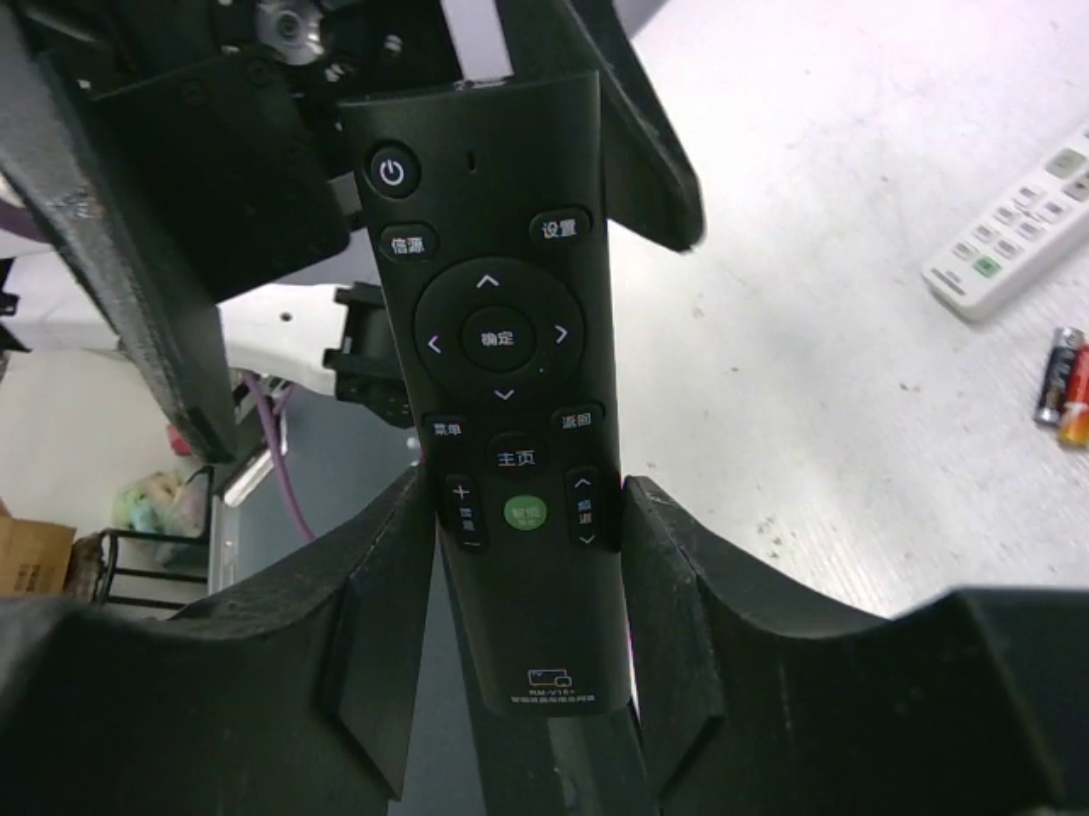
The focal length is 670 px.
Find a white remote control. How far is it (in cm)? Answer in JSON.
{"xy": [1038, 221], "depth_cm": 29.6}
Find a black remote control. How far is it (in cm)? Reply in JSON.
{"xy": [478, 174], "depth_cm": 10.4}
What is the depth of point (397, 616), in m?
0.107
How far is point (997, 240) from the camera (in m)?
0.306
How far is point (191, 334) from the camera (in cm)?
11.7
